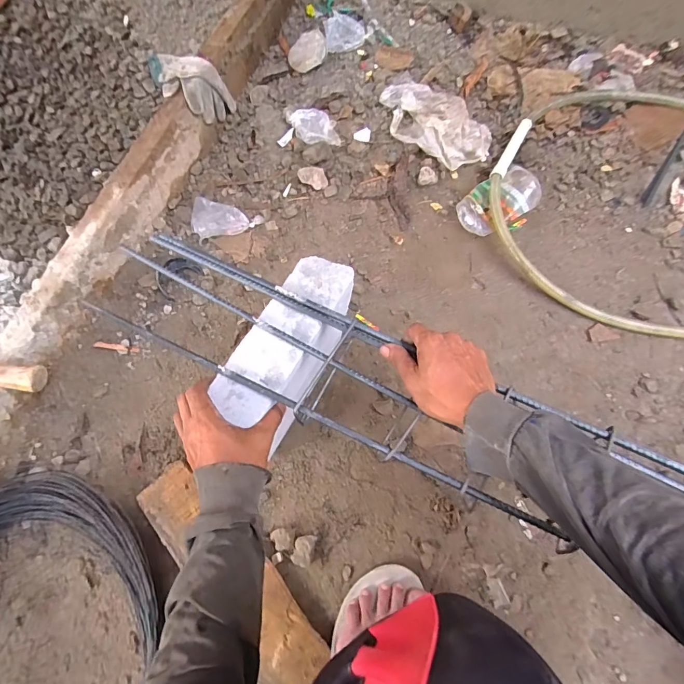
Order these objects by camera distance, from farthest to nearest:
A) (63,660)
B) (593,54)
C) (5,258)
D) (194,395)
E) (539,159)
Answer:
(593,54), (539,159), (5,258), (63,660), (194,395)

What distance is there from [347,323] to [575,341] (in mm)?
473

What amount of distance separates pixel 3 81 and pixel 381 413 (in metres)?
1.10

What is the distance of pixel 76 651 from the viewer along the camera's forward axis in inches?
21.81

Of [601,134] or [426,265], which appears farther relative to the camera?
[601,134]

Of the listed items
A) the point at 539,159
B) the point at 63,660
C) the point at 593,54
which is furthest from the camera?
the point at 593,54

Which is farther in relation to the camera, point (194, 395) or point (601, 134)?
point (601, 134)

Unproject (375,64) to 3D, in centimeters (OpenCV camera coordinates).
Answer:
(8.4, -68.3, 97.7)

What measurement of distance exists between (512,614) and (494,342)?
1.364 feet

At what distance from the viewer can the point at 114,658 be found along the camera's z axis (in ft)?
1.81

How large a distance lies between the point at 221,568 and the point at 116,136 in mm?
790

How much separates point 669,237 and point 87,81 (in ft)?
4.11

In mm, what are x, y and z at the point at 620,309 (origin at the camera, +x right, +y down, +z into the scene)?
(522, -62, 743)

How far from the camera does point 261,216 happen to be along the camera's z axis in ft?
2.66

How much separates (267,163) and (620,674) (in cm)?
105.2

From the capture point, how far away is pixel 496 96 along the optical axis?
0.94m

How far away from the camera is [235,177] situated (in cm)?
85.2

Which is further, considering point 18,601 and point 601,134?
point 601,134

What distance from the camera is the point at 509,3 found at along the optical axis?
3.300 feet

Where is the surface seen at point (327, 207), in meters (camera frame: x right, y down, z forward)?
(-0.031, -0.282, 0.834)

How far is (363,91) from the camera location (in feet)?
3.12

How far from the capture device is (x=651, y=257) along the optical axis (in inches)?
31.06

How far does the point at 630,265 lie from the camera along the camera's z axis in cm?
78.1
